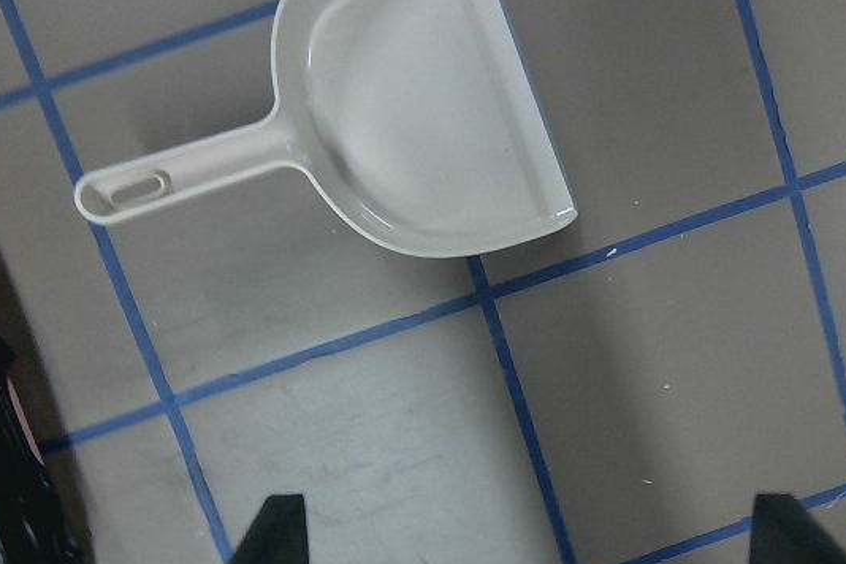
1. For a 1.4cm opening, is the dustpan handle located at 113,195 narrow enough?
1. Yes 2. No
2
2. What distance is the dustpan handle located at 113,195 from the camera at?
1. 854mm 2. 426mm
2
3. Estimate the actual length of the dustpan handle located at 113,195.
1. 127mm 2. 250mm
1
